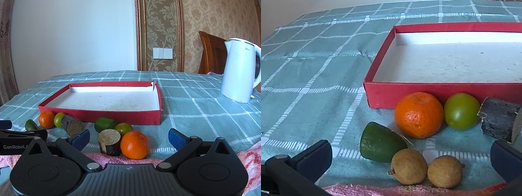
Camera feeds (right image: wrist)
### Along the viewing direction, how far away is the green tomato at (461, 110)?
Roughly 20.6 centimeters.

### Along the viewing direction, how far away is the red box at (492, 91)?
Roughly 22.5 centimeters.

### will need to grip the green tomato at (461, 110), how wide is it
It measures about 3.1 centimeters.

